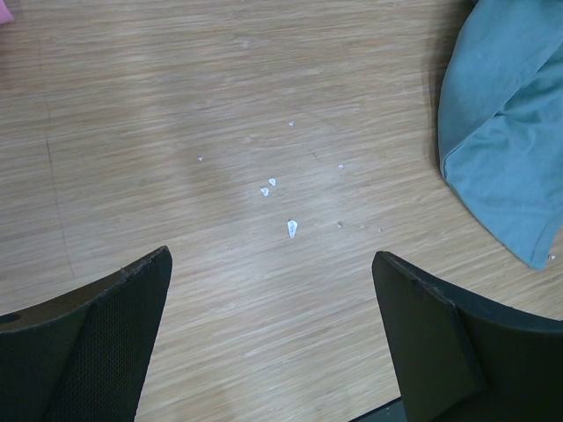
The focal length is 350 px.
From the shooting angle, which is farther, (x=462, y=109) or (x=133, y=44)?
(x=462, y=109)

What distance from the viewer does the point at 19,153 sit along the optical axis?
9.21 inches

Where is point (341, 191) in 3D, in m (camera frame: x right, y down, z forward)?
(0.055, -0.020, 0.317)

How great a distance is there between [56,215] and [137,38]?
0.141 m

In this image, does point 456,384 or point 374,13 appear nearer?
point 456,384

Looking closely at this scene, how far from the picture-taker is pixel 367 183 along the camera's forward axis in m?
0.325

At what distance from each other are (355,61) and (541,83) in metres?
0.203

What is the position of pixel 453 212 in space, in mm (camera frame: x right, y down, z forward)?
(181, -1, 363)

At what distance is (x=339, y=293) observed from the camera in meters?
0.333

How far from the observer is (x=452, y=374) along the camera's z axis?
0.274 feet

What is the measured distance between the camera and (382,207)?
0.334 m

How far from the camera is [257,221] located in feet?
0.972

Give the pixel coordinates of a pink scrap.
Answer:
(4, 11)

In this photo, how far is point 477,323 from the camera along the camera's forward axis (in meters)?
0.073

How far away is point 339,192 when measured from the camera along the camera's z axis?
31.7 cm

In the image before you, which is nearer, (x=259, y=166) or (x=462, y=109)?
(x=259, y=166)

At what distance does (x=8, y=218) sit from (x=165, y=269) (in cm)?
17.4

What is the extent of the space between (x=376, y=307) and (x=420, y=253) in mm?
72
